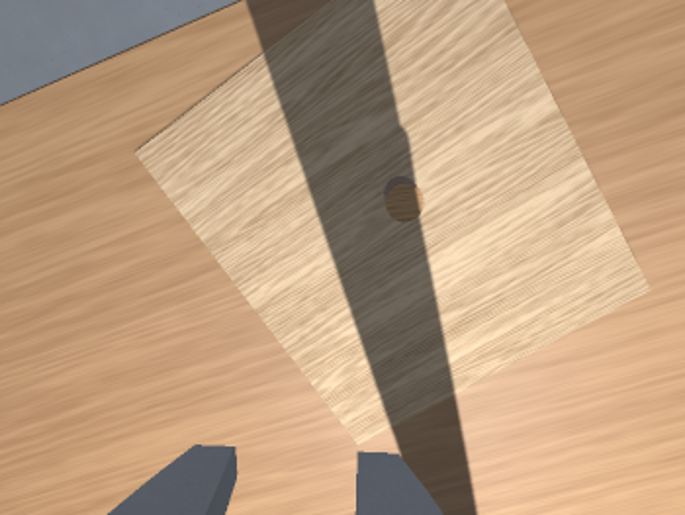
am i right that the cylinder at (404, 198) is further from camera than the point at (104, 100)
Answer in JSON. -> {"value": false}
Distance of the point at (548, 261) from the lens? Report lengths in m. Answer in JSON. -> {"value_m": 0.37}
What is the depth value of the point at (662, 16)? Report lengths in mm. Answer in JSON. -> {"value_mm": 326}
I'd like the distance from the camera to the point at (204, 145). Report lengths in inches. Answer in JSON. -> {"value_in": 14}
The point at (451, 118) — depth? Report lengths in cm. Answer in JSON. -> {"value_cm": 35}
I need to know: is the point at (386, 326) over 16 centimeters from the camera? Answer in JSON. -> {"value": true}
